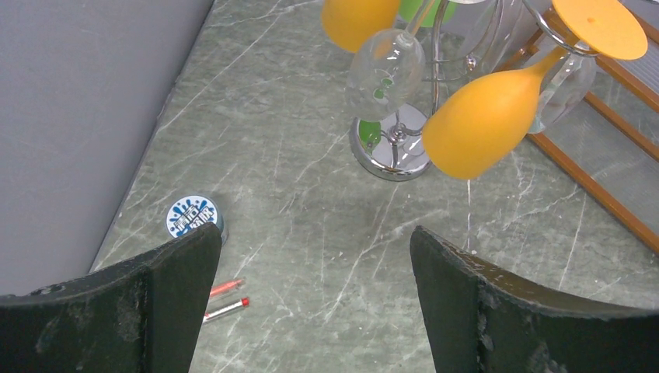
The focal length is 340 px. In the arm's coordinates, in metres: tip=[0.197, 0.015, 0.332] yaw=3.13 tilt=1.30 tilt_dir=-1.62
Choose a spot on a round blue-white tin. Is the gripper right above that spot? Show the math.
Round blue-white tin: at (193, 216)
Where the gripper would land: (287, 297)
Error right in the picture ≈ -0.121 m
Error up in the picture ≈ 0.084 m
Picture right, in the arm's axes = (cos(yaw), sin(yaw)) = (cos(3.13), sin(3.13)) = (-1.000, 0.012)
Picture up, in the arm's axes = (-sin(yaw), cos(yaw)) = (-0.012, -1.000)
Move = error right · picture right + error up · picture up = -0.121 · (-1.000, 0.012) + 0.084 · (-0.012, -1.000) = (0.120, -0.085) m
Goal = tip + move = (0.197, 0.015) + (0.120, -0.085) = (0.317, -0.070) m
Length of the move = √(0.120² + (-0.085)²) = 0.147 m
Lined up (within 0.02 m)? 0.147 ≥ 0.02, so no
